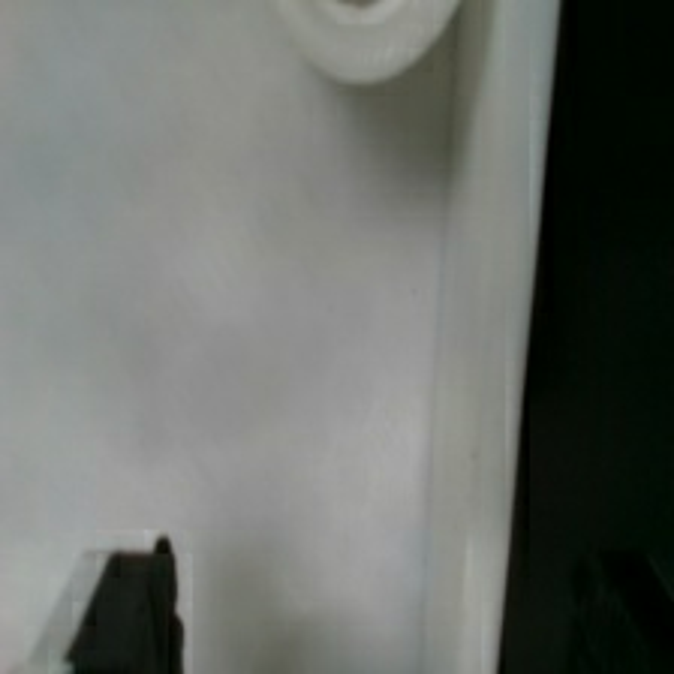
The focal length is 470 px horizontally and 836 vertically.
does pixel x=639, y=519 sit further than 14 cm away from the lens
Nope
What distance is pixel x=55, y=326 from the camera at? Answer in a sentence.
Seen from the camera, pixel x=55, y=326 lies at a depth of 9.6 cm.
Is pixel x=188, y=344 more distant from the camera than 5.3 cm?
Yep
